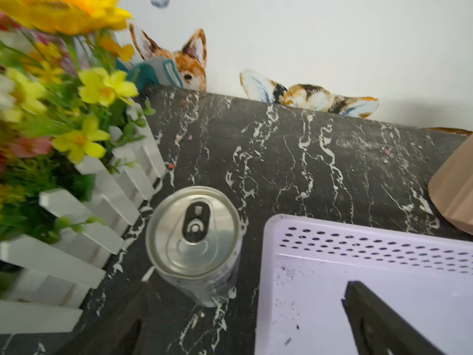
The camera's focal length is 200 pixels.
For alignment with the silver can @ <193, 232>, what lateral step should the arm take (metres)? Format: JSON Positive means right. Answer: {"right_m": -0.034}
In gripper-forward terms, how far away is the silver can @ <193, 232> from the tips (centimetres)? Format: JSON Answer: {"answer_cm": 3.2}
